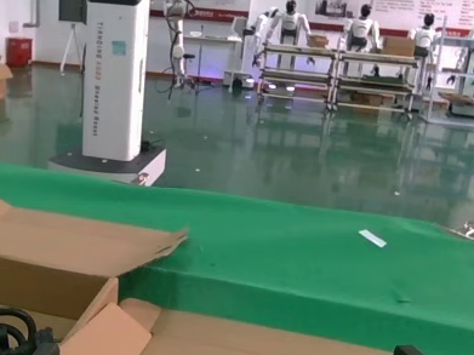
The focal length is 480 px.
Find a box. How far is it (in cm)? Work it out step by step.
Position in the image: (397, 46)
Endpoints: (384, 44), (414, 48)
Apparent size = √((414 − 384)² + (48 − 44)²) = 30 px
Real size ≈ 34.1 cm
Distance from the camera = focal length × real size ÷ apparent size = 480 × 34.1 ÷ 30 = 545.6 cm
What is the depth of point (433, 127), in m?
5.16
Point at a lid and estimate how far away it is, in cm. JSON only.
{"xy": [46, 240], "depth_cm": 56.2}
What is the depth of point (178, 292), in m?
0.51
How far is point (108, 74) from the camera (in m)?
2.51
